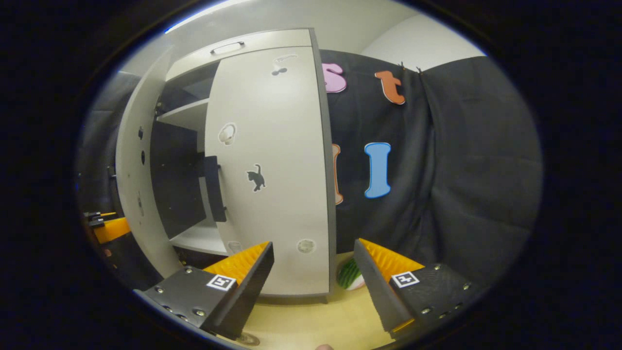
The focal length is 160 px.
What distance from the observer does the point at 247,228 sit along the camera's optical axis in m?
0.299

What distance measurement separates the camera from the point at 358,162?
64.9 cm

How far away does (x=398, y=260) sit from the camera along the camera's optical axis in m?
0.093

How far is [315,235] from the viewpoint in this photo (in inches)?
12.39

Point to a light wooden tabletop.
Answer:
(320, 321)

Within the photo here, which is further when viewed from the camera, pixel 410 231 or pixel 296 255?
pixel 410 231

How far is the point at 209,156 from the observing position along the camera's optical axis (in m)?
0.238

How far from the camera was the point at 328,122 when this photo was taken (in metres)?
0.283

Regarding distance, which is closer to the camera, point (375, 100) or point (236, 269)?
point (236, 269)

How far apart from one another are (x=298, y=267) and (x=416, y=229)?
0.796 m

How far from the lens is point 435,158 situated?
0.682 metres

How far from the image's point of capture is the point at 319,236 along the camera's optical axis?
1.037ft

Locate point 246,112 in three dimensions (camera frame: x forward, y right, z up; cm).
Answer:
(26.6, -13.2, 15.3)

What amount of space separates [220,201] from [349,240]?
25.31 inches

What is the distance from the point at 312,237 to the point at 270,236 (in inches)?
3.62

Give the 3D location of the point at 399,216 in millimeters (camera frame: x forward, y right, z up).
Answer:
(708, 470, -228)

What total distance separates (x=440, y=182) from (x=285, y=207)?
86.4 cm
